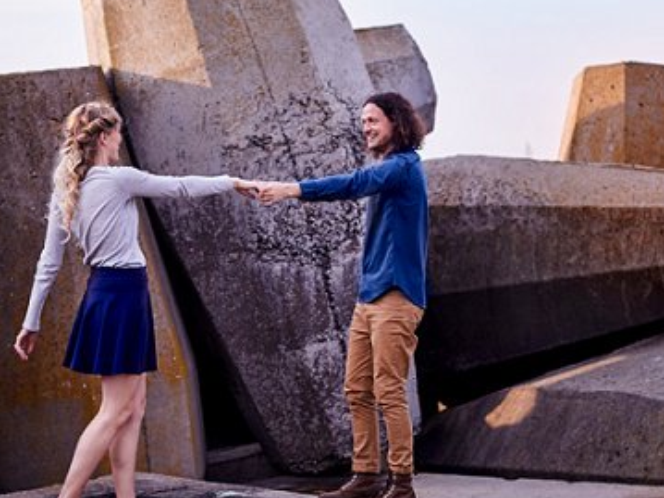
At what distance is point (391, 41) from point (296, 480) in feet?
15.3

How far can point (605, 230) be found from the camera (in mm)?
10122

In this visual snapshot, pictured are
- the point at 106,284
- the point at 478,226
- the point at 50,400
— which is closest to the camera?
the point at 106,284

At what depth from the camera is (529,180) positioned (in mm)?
10348

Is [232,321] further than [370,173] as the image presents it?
Yes

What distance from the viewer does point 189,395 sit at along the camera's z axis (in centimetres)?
881

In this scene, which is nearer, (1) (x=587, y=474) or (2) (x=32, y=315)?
(2) (x=32, y=315)

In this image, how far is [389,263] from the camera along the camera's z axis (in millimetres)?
7093

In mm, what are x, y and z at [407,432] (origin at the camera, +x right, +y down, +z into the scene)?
(279, 674, 7149)

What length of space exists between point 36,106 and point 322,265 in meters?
1.53

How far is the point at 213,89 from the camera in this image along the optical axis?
9.00m

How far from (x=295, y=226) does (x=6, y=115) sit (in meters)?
1.44

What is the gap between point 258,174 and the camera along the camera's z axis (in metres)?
8.93

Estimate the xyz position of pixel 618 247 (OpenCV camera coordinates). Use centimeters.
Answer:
(149, -1, 1013)

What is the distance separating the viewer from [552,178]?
10.4 m

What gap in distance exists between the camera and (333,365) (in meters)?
9.09

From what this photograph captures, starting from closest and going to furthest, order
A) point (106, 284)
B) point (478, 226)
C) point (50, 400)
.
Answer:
point (106, 284) < point (50, 400) < point (478, 226)

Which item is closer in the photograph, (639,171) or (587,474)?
(587,474)

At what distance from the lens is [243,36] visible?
9.08 meters

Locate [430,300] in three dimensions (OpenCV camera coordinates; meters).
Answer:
(0.52, 0.27, 10.23)

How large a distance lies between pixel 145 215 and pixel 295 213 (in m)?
0.71

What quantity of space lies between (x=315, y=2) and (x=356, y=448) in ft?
8.92

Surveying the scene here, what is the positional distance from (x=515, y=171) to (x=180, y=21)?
7.30 feet
